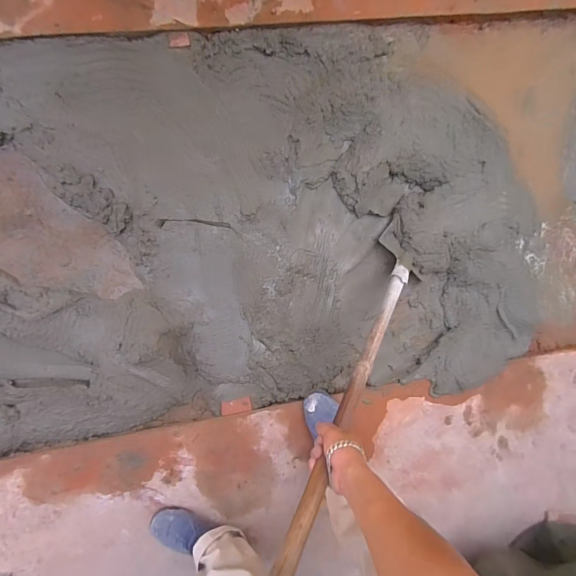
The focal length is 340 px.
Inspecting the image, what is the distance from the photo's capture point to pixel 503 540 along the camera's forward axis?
3.399ft

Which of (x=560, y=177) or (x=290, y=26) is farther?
(x=560, y=177)

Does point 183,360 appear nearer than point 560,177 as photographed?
Yes

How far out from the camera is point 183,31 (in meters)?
0.928

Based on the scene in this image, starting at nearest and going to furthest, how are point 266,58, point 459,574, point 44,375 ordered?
1. point 459,574
2. point 44,375
3. point 266,58

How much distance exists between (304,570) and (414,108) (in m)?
1.374

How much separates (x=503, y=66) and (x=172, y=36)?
1.046m

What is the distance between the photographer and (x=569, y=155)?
1104mm

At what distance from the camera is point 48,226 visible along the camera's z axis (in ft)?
2.954

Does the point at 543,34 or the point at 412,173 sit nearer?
the point at 412,173

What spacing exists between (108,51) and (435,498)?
1.543 meters

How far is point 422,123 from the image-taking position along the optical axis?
3.189 ft

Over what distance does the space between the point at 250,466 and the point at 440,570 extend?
26.78 inches

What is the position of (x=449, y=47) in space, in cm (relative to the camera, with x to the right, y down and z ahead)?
(51.1, -76.1, 107.4)

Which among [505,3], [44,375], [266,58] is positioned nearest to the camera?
[44,375]

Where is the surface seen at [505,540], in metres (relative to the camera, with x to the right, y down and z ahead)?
(0.663, 0.770, 1.034)

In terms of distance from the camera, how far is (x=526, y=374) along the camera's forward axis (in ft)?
3.338

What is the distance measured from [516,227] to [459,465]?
2.385ft

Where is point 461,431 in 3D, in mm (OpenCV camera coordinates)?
(501, 415, 981)

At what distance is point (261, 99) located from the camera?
3.153ft

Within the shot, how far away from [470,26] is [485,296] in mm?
856

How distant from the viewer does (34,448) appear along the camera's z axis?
863 millimetres

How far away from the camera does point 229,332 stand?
0.907 metres
